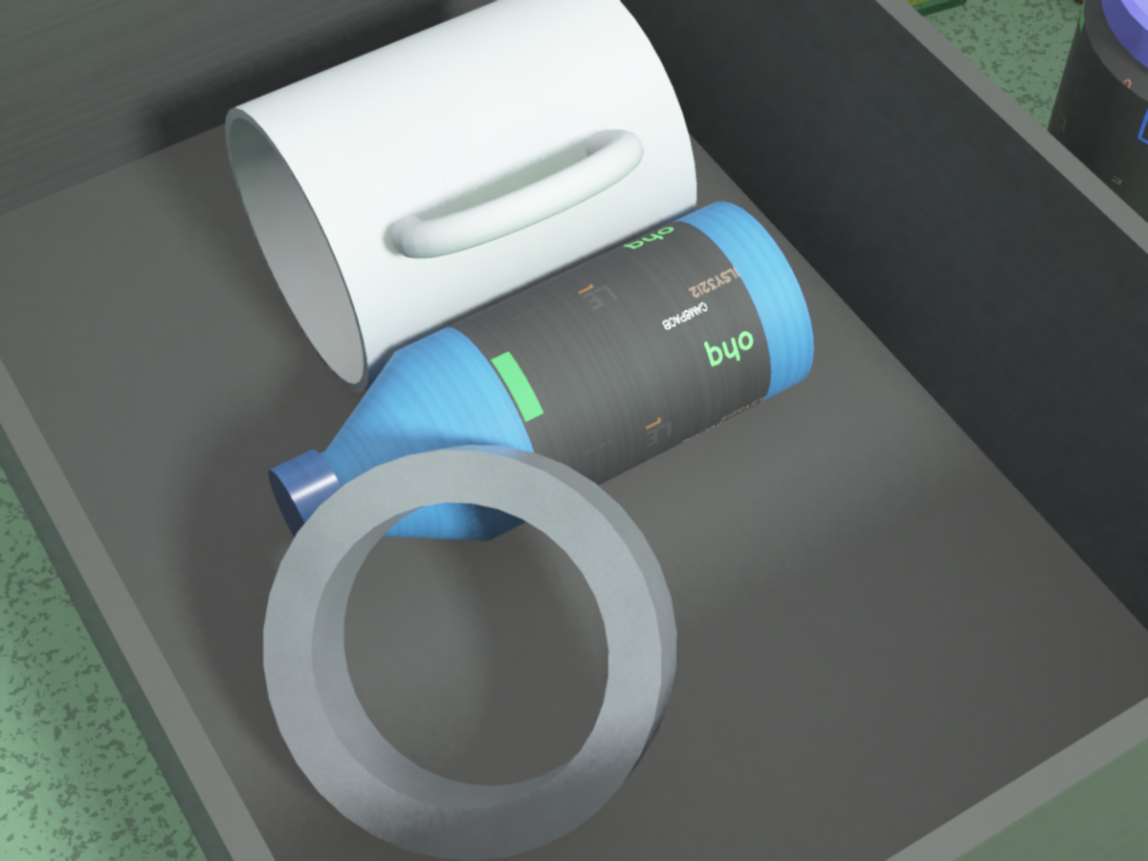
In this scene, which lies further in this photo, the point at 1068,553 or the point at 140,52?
the point at 140,52

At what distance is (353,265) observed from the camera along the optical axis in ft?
1.61

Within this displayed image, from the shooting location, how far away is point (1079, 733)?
1.603ft

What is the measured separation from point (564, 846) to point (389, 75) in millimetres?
218

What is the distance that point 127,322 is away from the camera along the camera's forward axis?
22.61 inches

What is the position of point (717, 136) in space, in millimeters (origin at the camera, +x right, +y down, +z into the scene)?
(48, -99, 606)

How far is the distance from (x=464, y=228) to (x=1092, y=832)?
8.40 inches

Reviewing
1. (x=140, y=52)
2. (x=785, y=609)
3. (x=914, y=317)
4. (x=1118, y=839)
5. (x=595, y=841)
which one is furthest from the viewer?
(x=140, y=52)

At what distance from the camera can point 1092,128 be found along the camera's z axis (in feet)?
1.76

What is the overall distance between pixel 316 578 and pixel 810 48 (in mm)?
214

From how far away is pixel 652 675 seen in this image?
0.43m

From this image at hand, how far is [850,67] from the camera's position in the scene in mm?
514

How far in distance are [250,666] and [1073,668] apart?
0.23 metres

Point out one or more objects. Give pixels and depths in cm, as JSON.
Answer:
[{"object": "bottle", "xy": [581, 369], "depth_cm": 49.2}]

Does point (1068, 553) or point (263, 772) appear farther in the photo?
point (1068, 553)

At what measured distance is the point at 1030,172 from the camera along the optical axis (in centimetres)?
46.1

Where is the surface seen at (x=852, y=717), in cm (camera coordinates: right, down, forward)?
(7.6, 7.8, 49.2)

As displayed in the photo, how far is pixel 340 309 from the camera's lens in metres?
0.57
